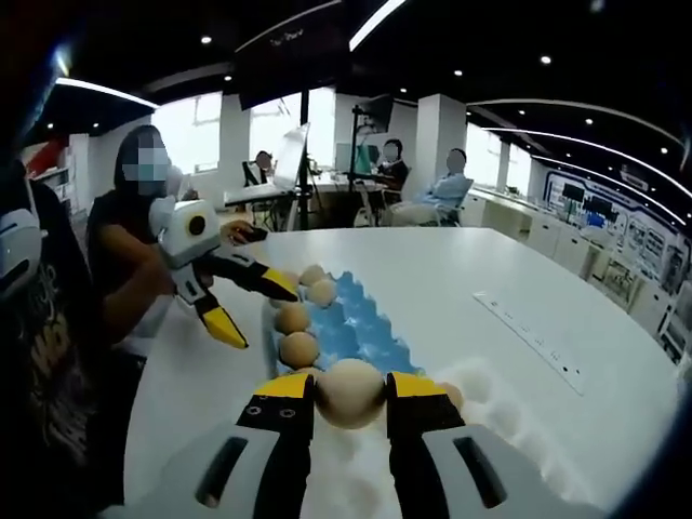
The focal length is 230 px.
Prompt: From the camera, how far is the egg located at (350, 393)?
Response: Close to 0.093m.

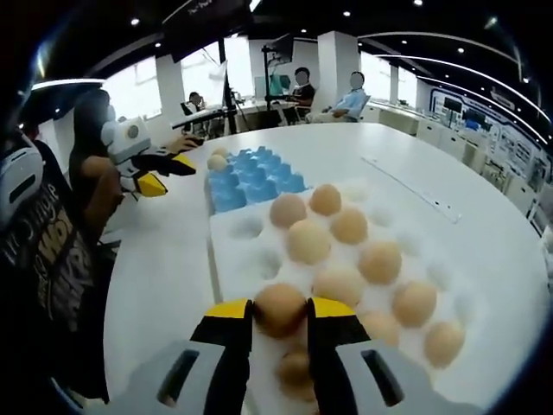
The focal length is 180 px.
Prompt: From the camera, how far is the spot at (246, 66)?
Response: Close to 3.329m.

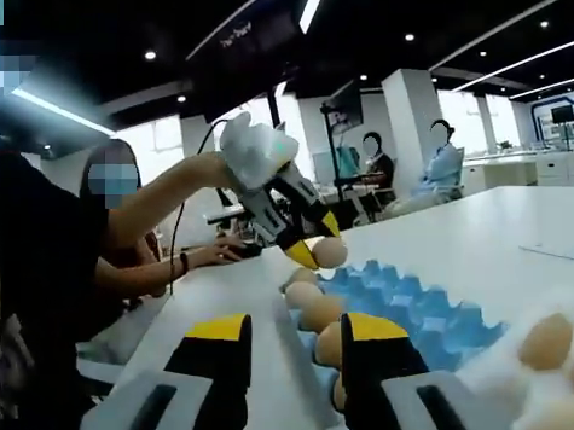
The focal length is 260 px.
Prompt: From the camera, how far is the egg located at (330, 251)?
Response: Close to 0.311m.

